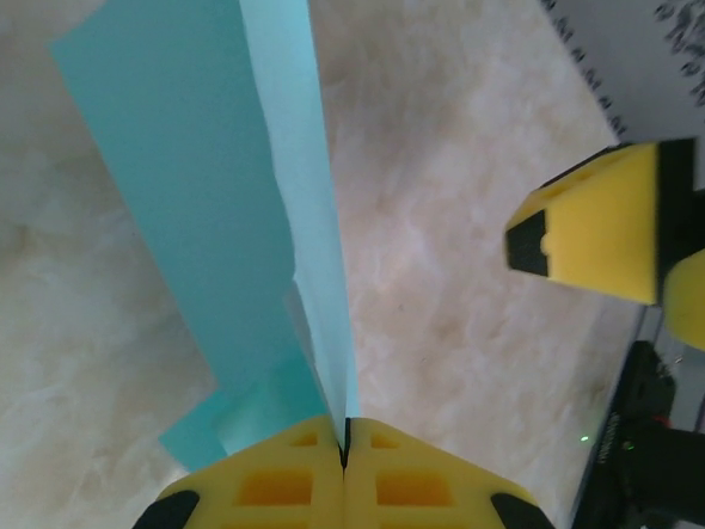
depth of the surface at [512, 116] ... 342 mm
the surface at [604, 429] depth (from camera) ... 369 mm
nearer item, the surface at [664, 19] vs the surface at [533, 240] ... the surface at [533, 240]
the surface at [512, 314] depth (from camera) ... 317 mm
